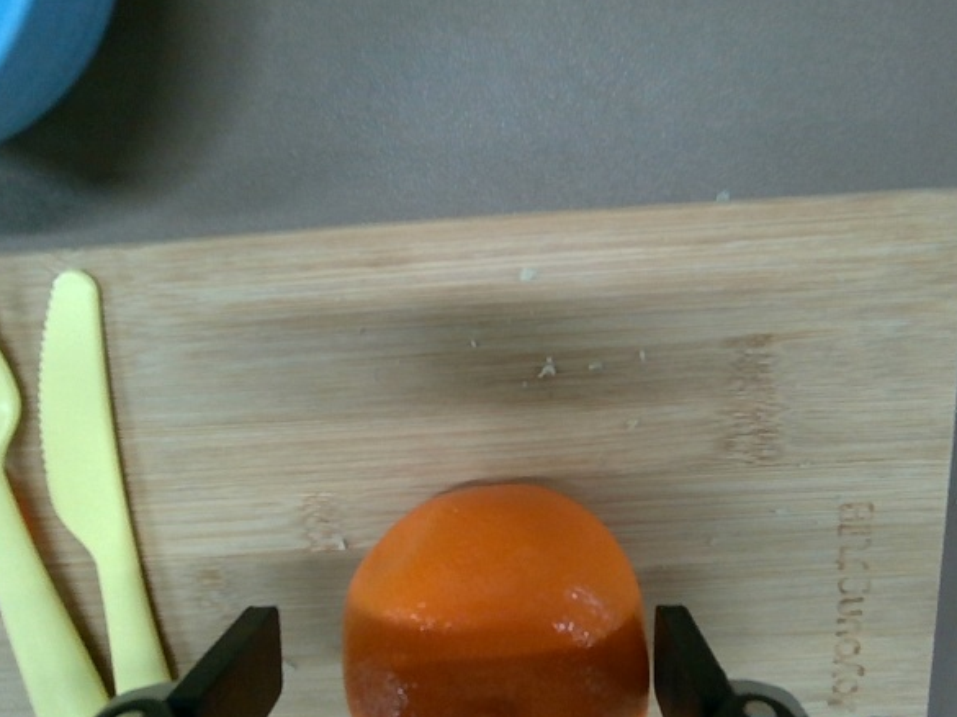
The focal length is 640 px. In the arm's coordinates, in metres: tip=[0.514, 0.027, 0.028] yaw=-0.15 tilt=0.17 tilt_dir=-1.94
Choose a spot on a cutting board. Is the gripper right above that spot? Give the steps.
Cutting board: at (727, 374)
Spot straight below the gripper: (469, 620)
Error right in the image ≈ 0.069 m
Error up in the image ≈ 0.059 m
Image right, in the arm's axes = (cos(yaw), sin(yaw)) = (cos(-0.15), sin(-0.15)) = (0.989, -0.149)
Image up, in the arm's axes = (-sin(yaw), cos(yaw)) = (0.149, 0.989)
Move = error right · image right + error up · image up = 0.069 · (0.989, -0.149) + 0.059 · (0.149, 0.989) = (0.077, 0.048) m
New position = tip + move = (0.514, 0.027) + (0.077, 0.048) = (0.591, 0.075) m
Distance to move = √(0.077² + 0.048²) = 0.091 m
Lined up (within 0.02 m)? 0.091 ≥ 0.02, so no
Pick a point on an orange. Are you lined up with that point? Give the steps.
Orange: at (494, 634)
Spot straight below the gripper: (469, 620)
Error right in the image ≈ 0.008 m
Error up in the image ≈ 0.017 m (as if seen from straight overhead; perspective puts the point's pixel below the landing spot)
Image right, in the arm's axes = (cos(yaw), sin(yaw)) = (cos(-0.15), sin(-0.15)) = (0.989, -0.149)
Image up, in the arm's axes = (-sin(yaw), cos(yaw)) = (0.149, 0.989)
Move = error right · image right + error up · image up = 0.008 · (0.989, -0.149) + 0.017 · (0.149, 0.989) = (0.010, 0.016) m
New position = tip + move = (0.514, 0.027) + (0.010, 0.016) = (0.524, 0.043) m
Distance to move = √(0.010² + 0.016²) = 0.019 m
Lined up (within 0.02 m)? 0.019 < 0.02, so yes
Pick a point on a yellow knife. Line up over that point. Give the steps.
Yellow knife: at (80, 450)
Spot straight below the gripper: (469, 620)
Error right in the image ≈ -0.109 m
Error up in the image ≈ 0.040 m
Image right, in the arm's axes = (cos(yaw), sin(yaw)) = (cos(-0.15), sin(-0.15)) = (0.989, -0.149)
Image up, in the arm's axes = (-sin(yaw), cos(yaw)) = (0.149, 0.989)
Move = error right · image right + error up · image up = -0.109 · (0.989, -0.149) + 0.040 · (0.149, 0.989) = (-0.102, 0.056) m
New position = tip + move = (0.514, 0.027) + (-0.102, 0.056) = (0.412, 0.083) m
Distance to move = √((-0.102)² + 0.056²) = 0.116 m
Lined up before the move (within 0.02 m)? 0.116 ≥ 0.02, so no
